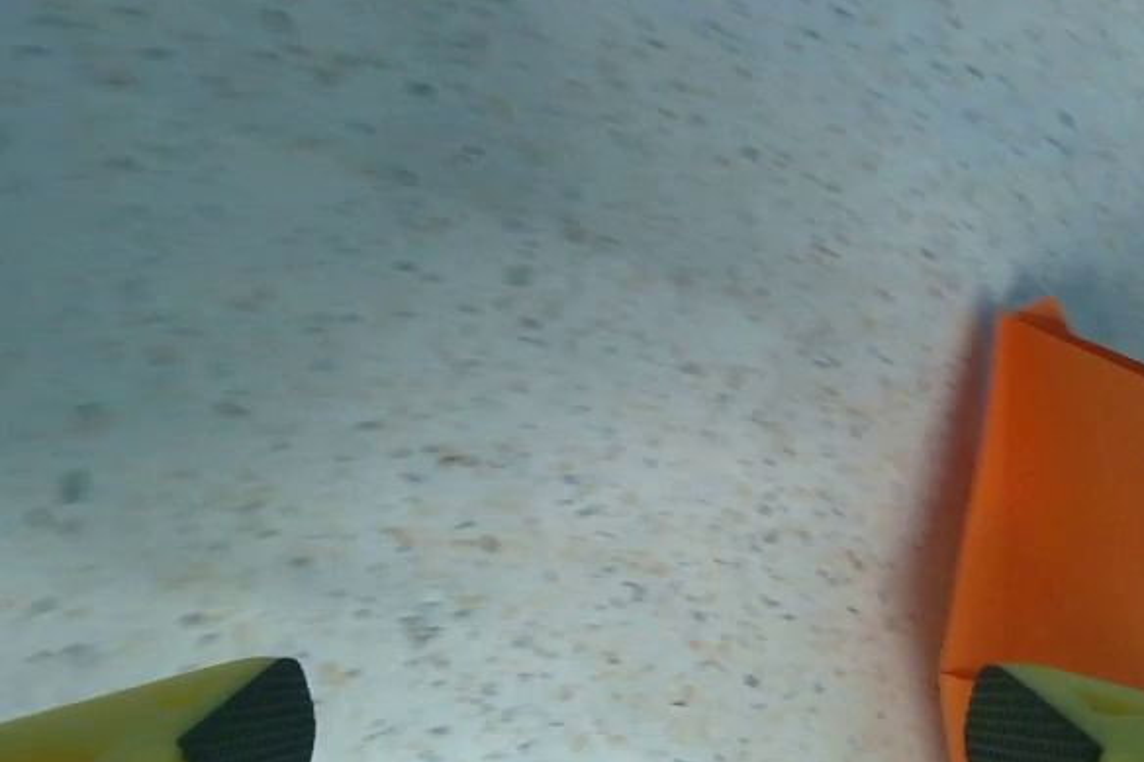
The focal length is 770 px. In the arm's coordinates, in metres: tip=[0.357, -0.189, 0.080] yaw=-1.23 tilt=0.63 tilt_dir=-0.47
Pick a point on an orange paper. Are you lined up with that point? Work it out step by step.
Orange paper: at (1107, 543)
Where the gripper would land, going straight down: (482, 572)
Error right in the picture ≈ 0.144 m
Error up in the picture ≈ -0.001 m
Picture right, in the arm's axes = (cos(yaw), sin(yaw)) = (cos(-1.23), sin(-1.23)) = (0.334, -0.942)
Picture up, in the arm's axes = (-sin(yaw), cos(yaw)) = (0.942, 0.334)
Move = error right · picture right + error up · picture up = 0.144 · (0.334, -0.942) + (-0.001) · (0.942, 0.334) = (0.047, -0.136) m
Goal = tip + move = (0.357, -0.189) + (0.047, -0.136) = (0.404, -0.325) m
Length of the move = √(0.047² + (-0.136)²) = 0.144 m
Lined up (within 0.02 m)? 0.144 ≥ 0.02, so no
